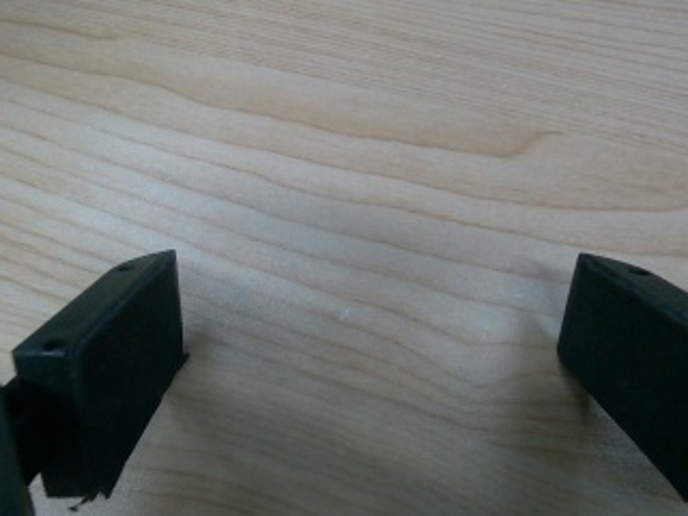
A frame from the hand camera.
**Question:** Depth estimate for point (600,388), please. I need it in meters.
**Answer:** 0.080 metres

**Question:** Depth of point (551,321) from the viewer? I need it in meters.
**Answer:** 0.106 metres

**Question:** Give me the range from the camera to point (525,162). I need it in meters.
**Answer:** 0.126 metres

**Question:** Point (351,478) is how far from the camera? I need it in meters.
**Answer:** 0.089 metres

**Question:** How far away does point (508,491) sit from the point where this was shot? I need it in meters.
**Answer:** 0.089 metres

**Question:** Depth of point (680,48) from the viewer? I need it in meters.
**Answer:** 0.148 metres

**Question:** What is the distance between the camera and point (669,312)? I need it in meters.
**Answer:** 0.067 metres

